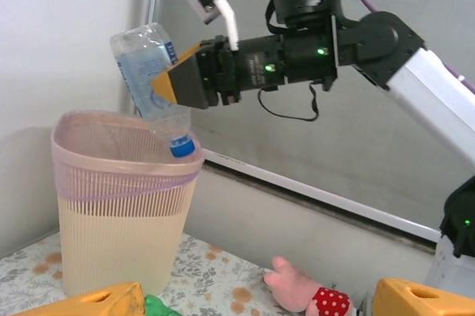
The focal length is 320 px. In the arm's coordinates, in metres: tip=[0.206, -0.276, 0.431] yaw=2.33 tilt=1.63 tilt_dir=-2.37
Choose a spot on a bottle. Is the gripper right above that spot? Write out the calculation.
Bottle: pixel (148, 68)
Spot straight below the gripper: below the image
Offset right in the image ≈ -0.130 m
Offset up in the image ≈ 0.301 m
Image right, in the arm's axes = (cos(yaw), sin(yaw)) = (cos(2.33), sin(2.33)) = (-0.688, 0.725)
Image up, in the arm's axes = (-sin(yaw), cos(yaw)) = (-0.725, -0.688)
Move = offset right × image right + offset up × image up = -0.130 × (-0.688, 0.725) + 0.301 × (-0.725, -0.688) = (-0.129, -0.301) m
Target = tip + move = (0.206, -0.276) + (-0.129, -0.301) = (0.077, -0.577) m
Length of the move = √((-0.129)² + (-0.301)²) = 0.327 m
Lined up (within 0.02 m)? 0.327 ≥ 0.02, so no
